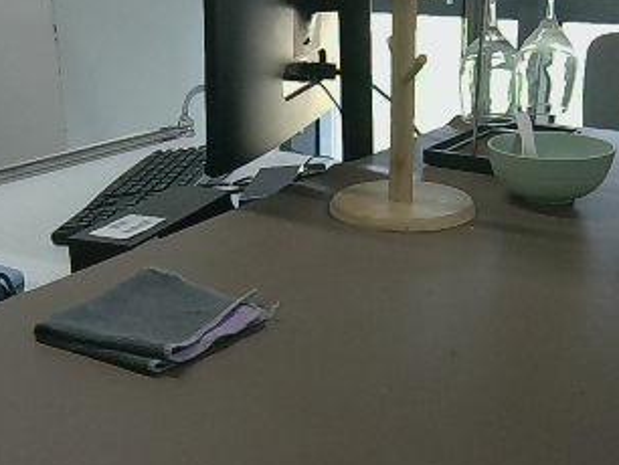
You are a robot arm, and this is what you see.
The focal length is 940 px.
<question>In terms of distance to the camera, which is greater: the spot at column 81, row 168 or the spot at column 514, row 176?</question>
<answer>I think the spot at column 81, row 168.</answer>
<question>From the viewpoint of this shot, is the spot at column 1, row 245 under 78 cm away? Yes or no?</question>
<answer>no</answer>
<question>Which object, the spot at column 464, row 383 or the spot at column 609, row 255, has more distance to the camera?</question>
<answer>The more distant is the spot at column 609, row 255.</answer>
